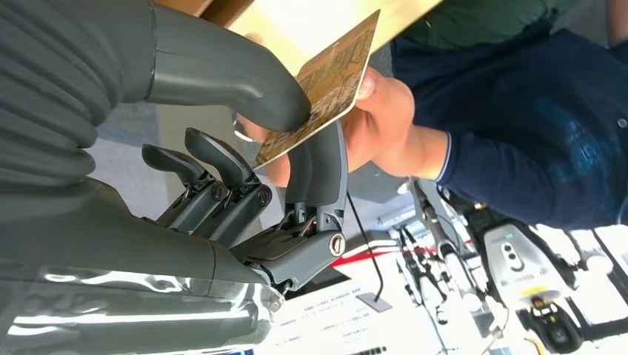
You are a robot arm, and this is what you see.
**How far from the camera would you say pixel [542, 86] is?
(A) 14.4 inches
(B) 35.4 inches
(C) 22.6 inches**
C

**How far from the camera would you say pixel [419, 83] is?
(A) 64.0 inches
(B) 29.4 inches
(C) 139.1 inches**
B

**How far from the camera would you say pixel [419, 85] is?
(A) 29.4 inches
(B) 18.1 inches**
A

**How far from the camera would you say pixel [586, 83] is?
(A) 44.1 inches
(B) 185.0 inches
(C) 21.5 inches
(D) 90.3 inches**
C

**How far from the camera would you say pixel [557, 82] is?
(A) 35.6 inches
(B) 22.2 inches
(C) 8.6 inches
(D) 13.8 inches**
B

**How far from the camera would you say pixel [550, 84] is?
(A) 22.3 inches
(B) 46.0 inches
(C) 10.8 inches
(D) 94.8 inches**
A

